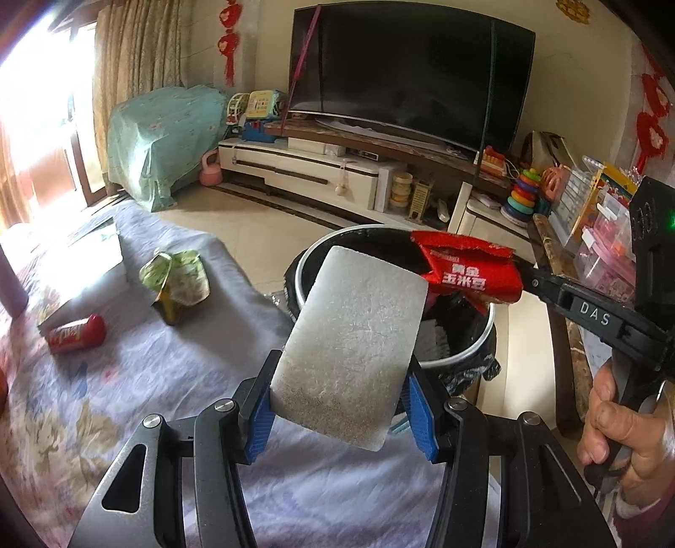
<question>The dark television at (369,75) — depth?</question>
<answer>89.8 centimeters.</answer>
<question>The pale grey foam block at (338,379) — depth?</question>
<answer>9.5 centimeters.</answer>
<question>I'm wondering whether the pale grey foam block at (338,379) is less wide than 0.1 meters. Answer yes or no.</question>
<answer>Yes.</answer>
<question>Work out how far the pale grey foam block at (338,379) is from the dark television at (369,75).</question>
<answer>129.5 centimeters.</answer>
